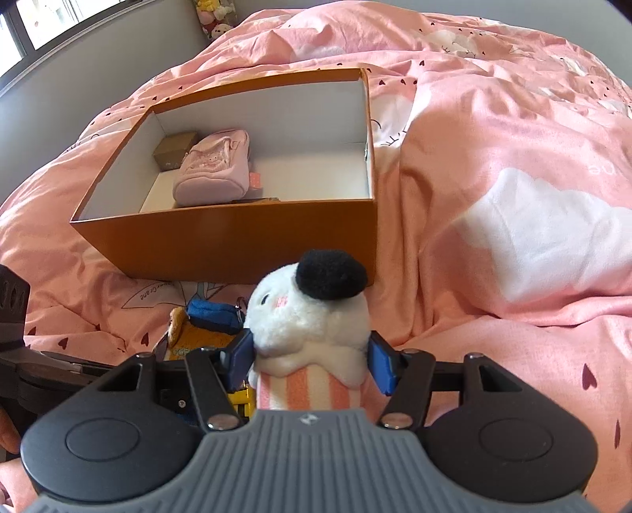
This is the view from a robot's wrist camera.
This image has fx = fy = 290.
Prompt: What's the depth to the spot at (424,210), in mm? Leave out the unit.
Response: 251

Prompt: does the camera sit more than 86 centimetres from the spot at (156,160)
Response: no

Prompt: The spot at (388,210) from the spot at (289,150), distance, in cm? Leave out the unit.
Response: 18.1

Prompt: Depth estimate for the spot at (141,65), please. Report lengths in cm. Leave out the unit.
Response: 123.5

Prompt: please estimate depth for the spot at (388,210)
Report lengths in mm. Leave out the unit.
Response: 286

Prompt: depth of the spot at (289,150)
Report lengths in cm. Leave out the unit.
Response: 38.7

